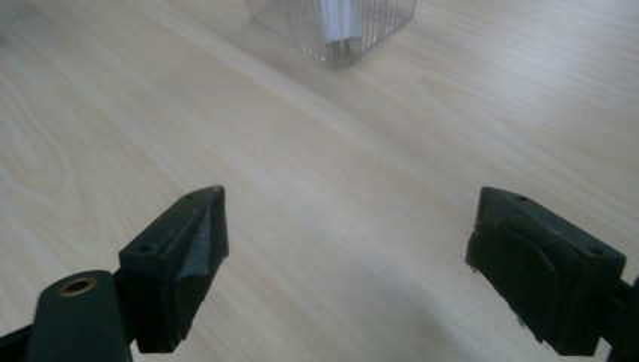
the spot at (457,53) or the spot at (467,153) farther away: spot at (457,53)
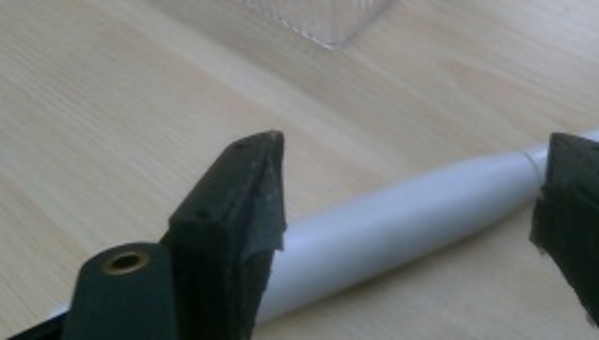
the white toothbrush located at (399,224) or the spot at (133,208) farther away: spot at (133,208)
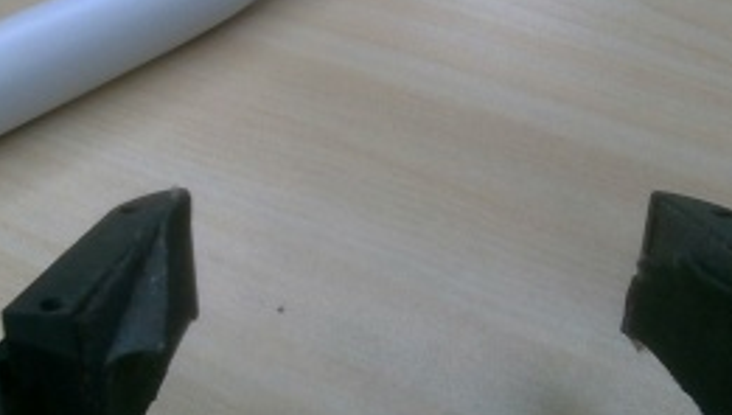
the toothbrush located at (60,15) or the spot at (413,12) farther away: spot at (413,12)
